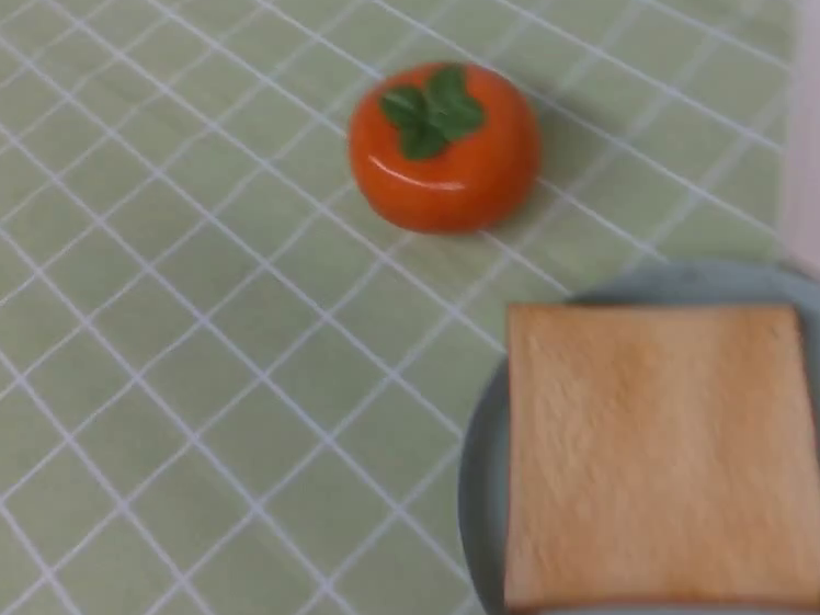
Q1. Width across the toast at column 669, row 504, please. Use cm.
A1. 11.3 cm

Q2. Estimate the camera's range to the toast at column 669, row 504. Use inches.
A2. 14.2 in

